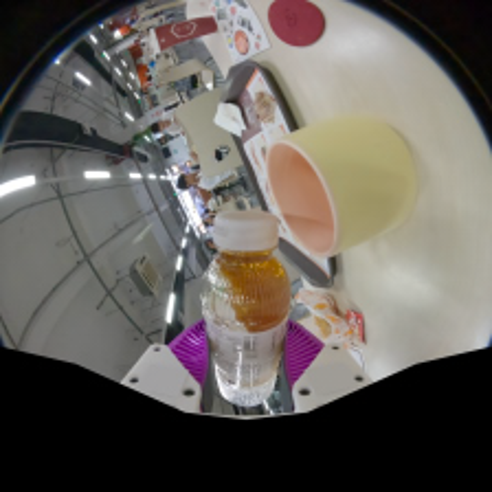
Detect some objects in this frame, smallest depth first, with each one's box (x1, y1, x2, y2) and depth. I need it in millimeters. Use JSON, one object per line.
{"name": "yellow cup", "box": [266, 119, 417, 257], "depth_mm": 79}
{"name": "crumpled food wrapper", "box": [294, 288, 365, 347], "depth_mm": 313}
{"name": "white crumpled napkin", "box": [213, 103, 246, 136], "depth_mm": 356}
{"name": "dark serving tray", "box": [222, 62, 336, 288], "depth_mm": 455}

